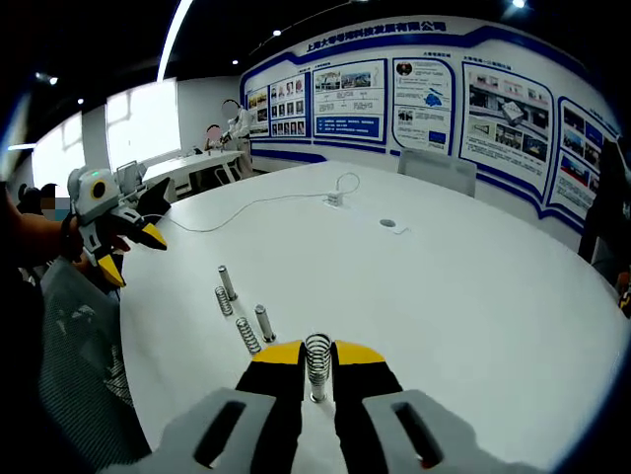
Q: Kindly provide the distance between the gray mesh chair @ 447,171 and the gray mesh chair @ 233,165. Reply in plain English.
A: approx 2337 mm
